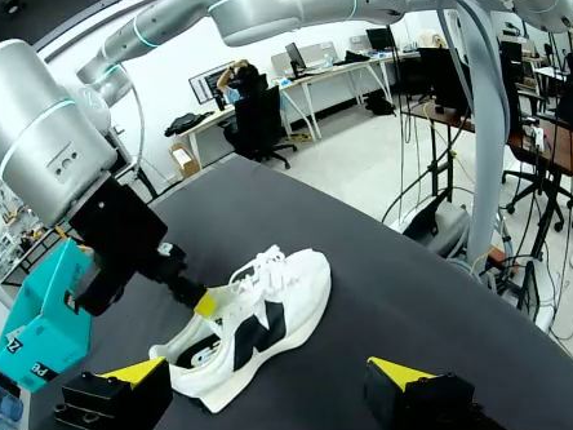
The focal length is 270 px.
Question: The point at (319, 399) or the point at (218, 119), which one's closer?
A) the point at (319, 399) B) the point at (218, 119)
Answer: A)

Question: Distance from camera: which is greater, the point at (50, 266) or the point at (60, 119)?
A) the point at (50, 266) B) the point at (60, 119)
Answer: A)

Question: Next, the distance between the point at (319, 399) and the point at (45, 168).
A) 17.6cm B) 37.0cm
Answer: B)

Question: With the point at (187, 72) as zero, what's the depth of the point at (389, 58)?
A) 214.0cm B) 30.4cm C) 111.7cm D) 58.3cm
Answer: D)

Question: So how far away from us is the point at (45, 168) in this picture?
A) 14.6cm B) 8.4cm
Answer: A)

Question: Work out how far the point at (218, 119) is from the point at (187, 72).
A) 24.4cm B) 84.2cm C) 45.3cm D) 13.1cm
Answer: B)

